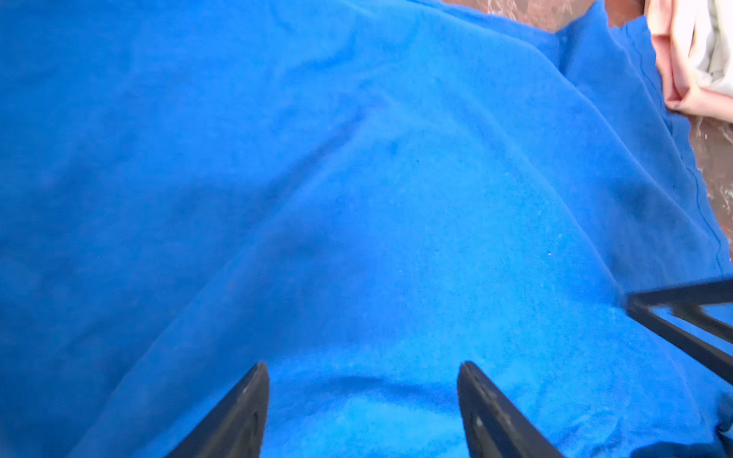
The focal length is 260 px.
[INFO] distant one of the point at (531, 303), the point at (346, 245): the point at (531, 303)
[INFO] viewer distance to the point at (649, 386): 20.9 cm
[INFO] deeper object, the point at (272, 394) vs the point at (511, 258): the point at (511, 258)
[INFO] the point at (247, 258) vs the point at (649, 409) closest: the point at (247, 258)
